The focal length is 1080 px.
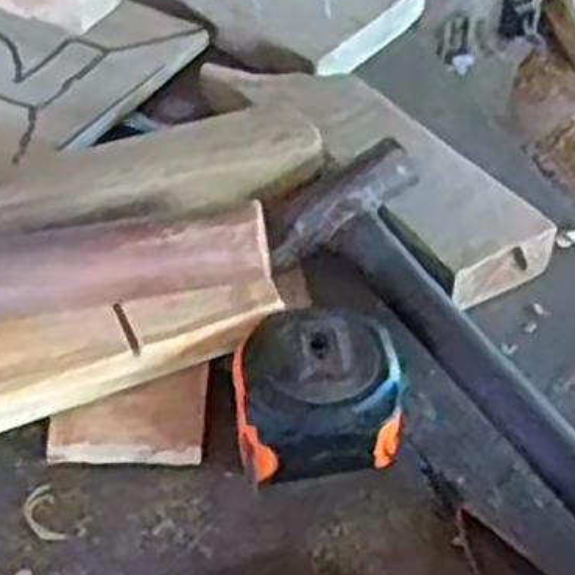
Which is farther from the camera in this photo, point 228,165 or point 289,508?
point 228,165

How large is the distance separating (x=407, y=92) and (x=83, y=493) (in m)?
0.306

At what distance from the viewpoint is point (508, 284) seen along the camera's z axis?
0.481m

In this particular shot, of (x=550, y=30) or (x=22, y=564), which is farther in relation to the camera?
(x=550, y=30)

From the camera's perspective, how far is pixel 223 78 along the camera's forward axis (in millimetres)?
562

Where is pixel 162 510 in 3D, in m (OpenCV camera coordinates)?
(-0.047, 0.084, 0.409)

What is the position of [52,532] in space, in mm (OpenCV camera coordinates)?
(-87, 91, 400)

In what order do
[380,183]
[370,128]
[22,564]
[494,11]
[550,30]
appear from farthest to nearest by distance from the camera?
[550,30]
[494,11]
[370,128]
[380,183]
[22,564]

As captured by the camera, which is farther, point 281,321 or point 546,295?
point 546,295

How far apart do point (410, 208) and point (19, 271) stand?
0.189 meters

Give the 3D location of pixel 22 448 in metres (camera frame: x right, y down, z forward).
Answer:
(-0.105, 0.063, 0.425)

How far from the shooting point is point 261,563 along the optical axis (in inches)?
15.47

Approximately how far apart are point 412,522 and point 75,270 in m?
0.155

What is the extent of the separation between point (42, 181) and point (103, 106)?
94 mm

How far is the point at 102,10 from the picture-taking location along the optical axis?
540 millimetres

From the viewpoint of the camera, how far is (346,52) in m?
0.606

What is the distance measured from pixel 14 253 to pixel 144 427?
3.33 inches

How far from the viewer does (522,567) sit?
1.280ft

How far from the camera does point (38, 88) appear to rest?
0.554 metres

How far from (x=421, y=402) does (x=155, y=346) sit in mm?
114

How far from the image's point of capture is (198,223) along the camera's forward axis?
38.8 centimetres

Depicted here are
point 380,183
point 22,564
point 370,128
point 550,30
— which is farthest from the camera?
point 550,30

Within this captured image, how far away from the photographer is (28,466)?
417 mm
